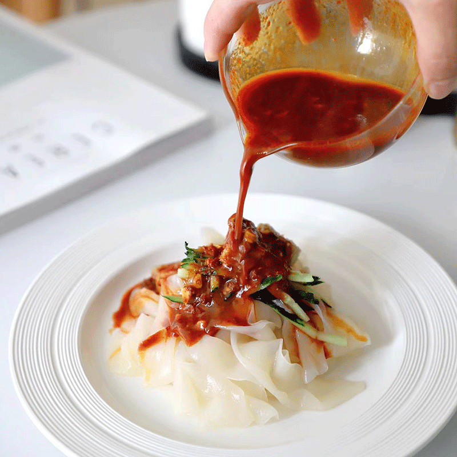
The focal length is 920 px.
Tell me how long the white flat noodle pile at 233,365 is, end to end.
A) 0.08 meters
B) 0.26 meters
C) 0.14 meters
C
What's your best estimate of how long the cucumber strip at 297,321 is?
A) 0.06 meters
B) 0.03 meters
A
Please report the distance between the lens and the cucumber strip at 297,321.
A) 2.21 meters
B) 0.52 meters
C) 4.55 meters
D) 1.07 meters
B
